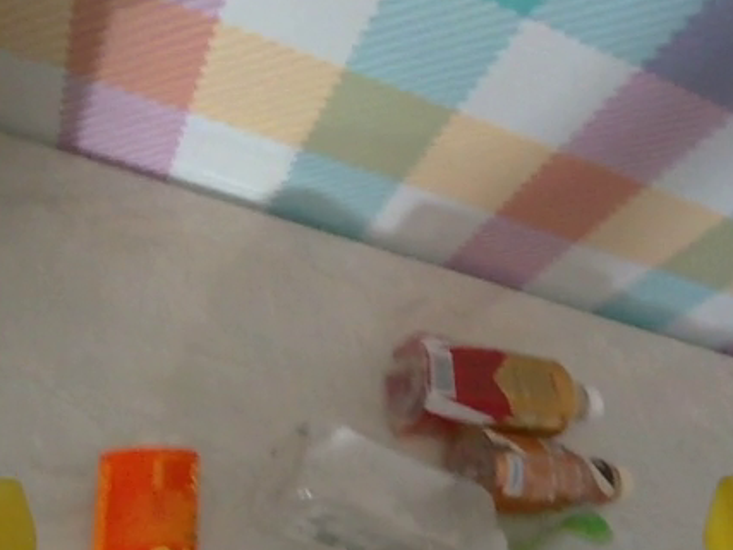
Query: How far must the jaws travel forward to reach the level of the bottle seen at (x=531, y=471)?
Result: It's 29.6 cm.
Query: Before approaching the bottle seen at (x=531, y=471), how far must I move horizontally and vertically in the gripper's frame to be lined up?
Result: The gripper should go 12.0 cm to the right and 27.5 cm down.
